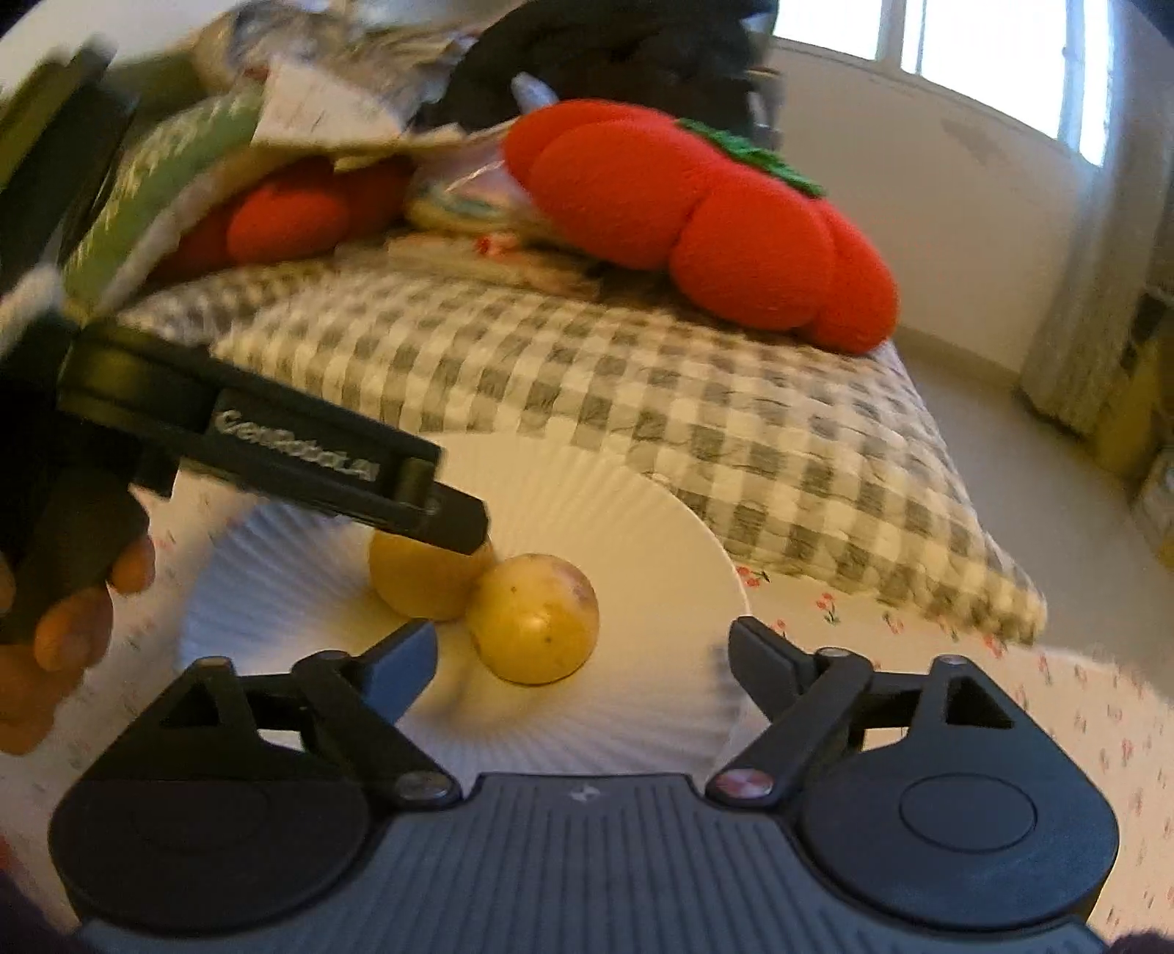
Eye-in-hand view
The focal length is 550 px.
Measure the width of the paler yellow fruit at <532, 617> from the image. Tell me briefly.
Around 4.8 cm, I'd say.
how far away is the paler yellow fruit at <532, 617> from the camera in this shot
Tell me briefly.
18.7 cm.
